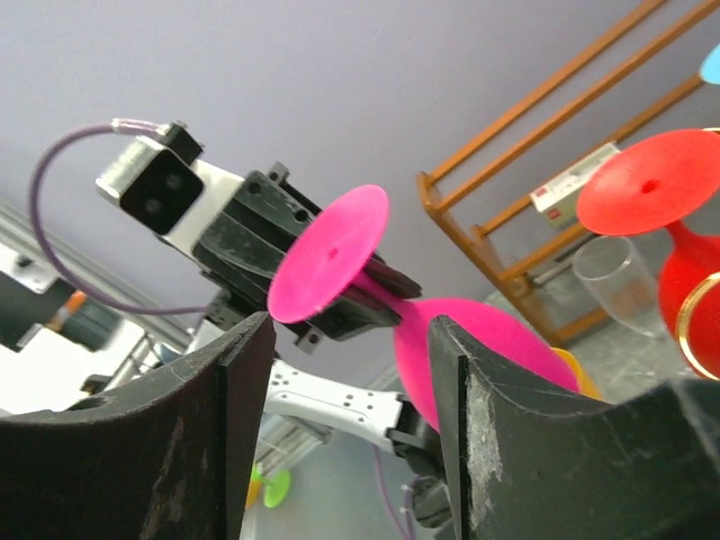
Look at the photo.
> Is pixel 573,190 less than 0.7 m from the camera?
Yes.
> So how far away from us is pixel 174,474 in this picture? Round it.
0.07 m.
> which is deeper pixel 126,295 or pixel 262,494
Pixel 262,494.
> How much distance separates the camera from pixel 371,249? Round it.
0.17 m.
